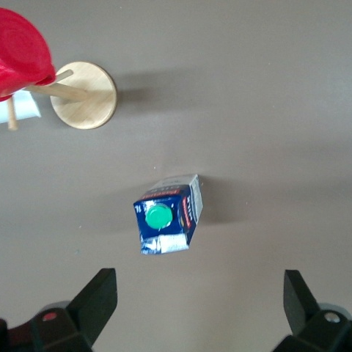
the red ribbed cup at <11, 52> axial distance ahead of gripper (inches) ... 4.2
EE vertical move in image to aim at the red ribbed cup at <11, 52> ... up
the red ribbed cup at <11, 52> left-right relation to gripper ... left
